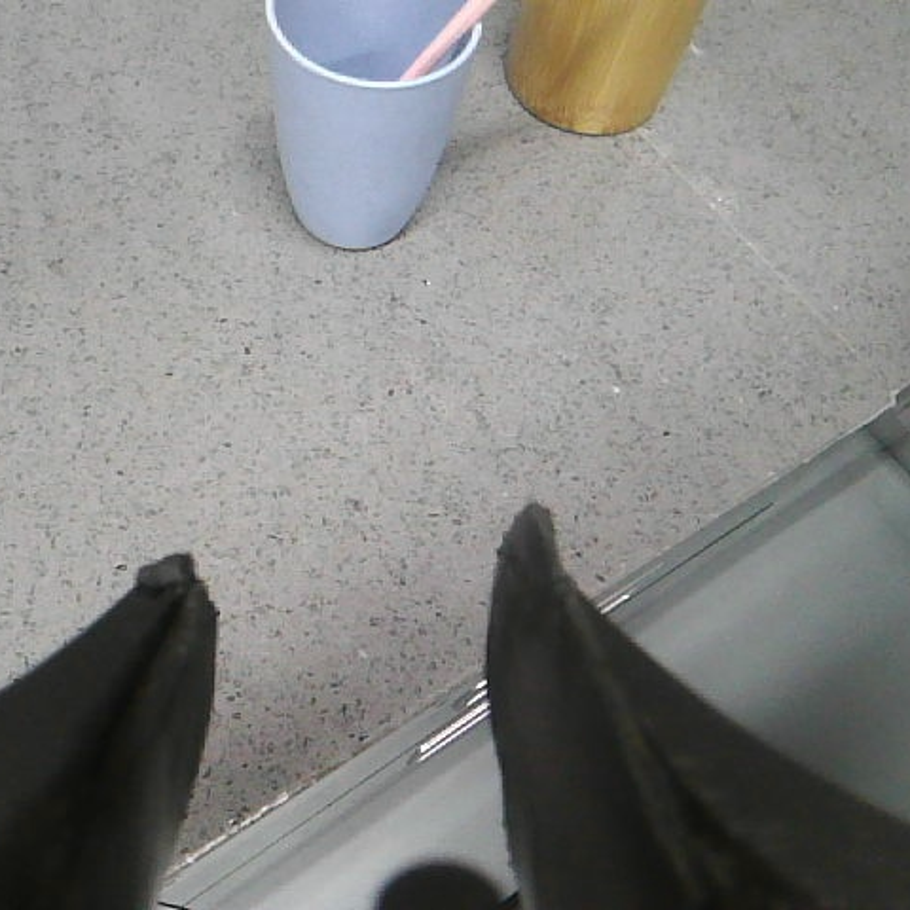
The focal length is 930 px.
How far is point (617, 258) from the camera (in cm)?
42.8
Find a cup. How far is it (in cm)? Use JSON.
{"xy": [363, 133], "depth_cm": 33.8}
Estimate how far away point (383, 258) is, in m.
0.42
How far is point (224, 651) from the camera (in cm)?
32.6
